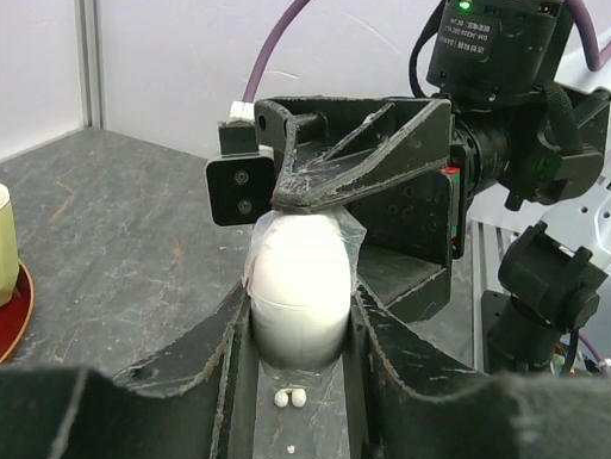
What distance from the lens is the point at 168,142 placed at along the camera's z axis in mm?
878

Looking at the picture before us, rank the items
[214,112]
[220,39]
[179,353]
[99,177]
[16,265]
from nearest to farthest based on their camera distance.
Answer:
[179,353], [16,265], [99,177], [220,39], [214,112]

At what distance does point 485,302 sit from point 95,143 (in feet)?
2.20

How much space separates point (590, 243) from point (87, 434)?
46.8 centimetres

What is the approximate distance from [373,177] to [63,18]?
82.7 centimetres

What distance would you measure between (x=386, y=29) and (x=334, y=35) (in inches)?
3.14

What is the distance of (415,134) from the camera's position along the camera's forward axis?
0.16 m

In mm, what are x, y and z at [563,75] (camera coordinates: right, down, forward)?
(174, -104, 309)

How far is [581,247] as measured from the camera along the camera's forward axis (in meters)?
0.42

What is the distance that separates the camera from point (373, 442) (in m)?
0.08

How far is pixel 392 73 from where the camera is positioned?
70.7 cm

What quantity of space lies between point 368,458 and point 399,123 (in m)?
0.13

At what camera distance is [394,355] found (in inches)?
3.36

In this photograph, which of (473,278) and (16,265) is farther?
(473,278)

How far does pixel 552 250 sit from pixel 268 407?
30.0 cm

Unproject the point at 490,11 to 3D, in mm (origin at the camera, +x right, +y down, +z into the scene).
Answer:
(89, -105, 222)

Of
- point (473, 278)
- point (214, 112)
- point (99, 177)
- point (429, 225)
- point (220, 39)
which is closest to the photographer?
point (429, 225)

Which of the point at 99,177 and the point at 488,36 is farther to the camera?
the point at 99,177

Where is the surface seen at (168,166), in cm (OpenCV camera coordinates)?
(-22.8, -10.5, 77.6)

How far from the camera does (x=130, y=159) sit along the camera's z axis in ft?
2.54

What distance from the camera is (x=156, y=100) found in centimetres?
84.6

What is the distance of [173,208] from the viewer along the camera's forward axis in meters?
0.67

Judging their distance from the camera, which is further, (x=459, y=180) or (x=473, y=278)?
(x=473, y=278)
